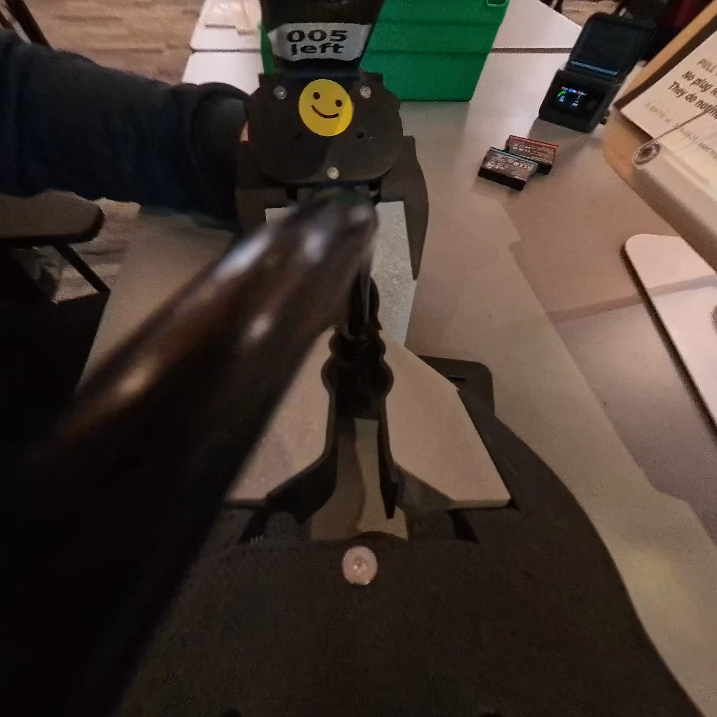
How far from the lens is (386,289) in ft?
0.510

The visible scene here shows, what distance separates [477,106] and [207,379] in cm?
55.3

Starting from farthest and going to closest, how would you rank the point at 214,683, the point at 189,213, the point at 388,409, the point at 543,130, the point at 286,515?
the point at 543,130
the point at 189,213
the point at 388,409
the point at 286,515
the point at 214,683

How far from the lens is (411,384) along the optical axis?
0.318 feet

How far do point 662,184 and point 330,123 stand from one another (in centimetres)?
19.2

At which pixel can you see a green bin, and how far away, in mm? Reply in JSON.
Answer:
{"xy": [427, 58], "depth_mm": 382}

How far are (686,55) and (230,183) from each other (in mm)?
317

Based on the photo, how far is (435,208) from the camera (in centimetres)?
30.2

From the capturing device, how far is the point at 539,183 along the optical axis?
331 millimetres

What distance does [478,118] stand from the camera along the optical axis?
0.406 m

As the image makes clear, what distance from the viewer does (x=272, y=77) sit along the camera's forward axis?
0.462 feet

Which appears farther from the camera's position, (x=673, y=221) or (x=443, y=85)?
(x=443, y=85)

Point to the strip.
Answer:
(456, 377)

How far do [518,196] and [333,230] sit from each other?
33.9 cm

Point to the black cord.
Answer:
(201, 368)

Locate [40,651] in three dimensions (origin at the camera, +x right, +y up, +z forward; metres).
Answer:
(-0.042, -0.039, 0.040)

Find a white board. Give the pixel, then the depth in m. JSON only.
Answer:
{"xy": [675, 279], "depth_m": 0.257}

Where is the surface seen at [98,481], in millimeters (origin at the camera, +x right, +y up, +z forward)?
(-34, -16, 39)

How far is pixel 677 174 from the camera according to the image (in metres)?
0.169

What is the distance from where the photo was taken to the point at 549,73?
49.5cm

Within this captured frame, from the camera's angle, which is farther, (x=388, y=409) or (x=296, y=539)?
(x=388, y=409)
